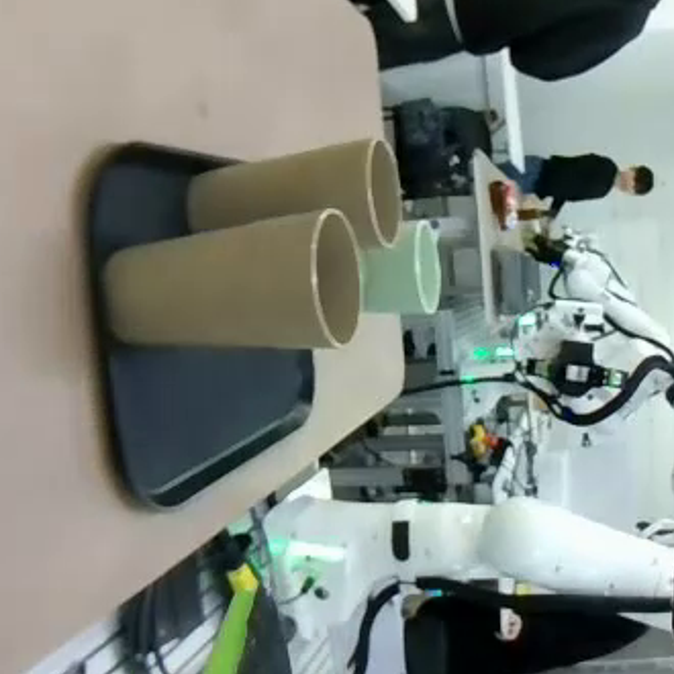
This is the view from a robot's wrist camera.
<question>Along whichever side is longest, how long is the tan cup at (274, 282)? Reply in plain English.</question>
<answer>Based on the photo, the length of the tan cup at (274, 282) is estimated at 0.167 m.</answer>
<question>So how far away from us is the tan cup at (274, 282) in this picture? Reply in plain English.</question>
<answer>Measured from the camera, the tan cup at (274, 282) is 0.420 m away.</answer>
<question>Quick one: depth of the tray? Reply in plain English.</question>
<answer>In this image, the depth of the tray is roughly 0.554 m.</answer>
